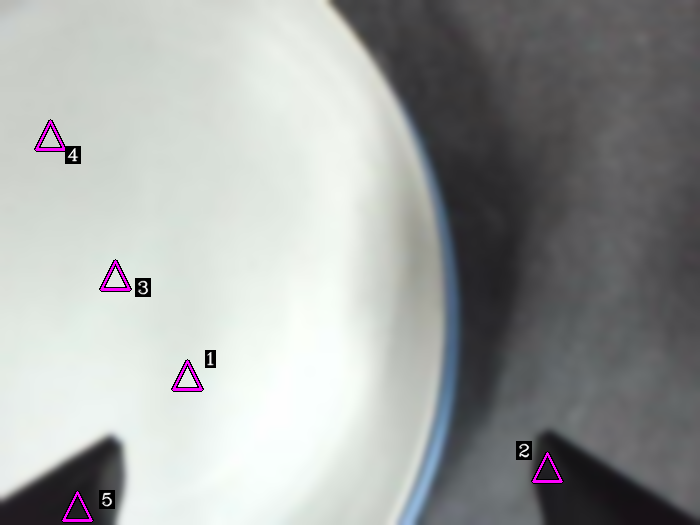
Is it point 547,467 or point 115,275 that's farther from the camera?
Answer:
Point 115,275
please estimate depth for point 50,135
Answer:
22.2cm
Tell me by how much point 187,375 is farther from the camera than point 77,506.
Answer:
10.2cm
